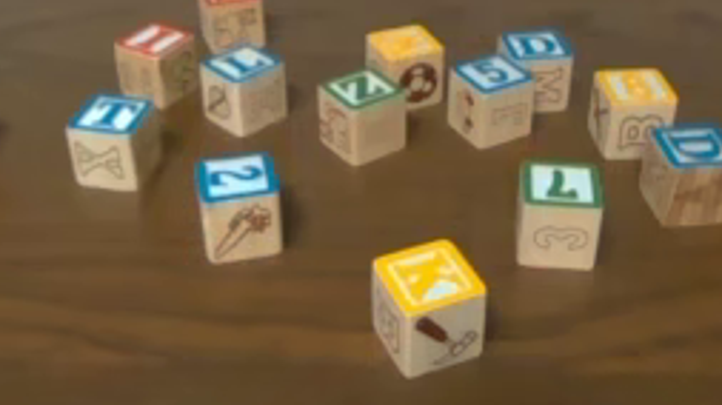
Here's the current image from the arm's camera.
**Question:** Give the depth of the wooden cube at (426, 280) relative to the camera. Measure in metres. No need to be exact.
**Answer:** 0.31 metres

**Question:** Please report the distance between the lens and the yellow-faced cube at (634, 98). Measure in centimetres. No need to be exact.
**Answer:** 41 centimetres

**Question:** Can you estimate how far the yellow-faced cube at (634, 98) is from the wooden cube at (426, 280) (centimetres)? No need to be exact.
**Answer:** 16 centimetres

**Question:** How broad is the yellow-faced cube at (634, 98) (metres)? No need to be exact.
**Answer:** 0.04 metres

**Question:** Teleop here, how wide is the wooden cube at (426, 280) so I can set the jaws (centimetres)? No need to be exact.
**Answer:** 4 centimetres

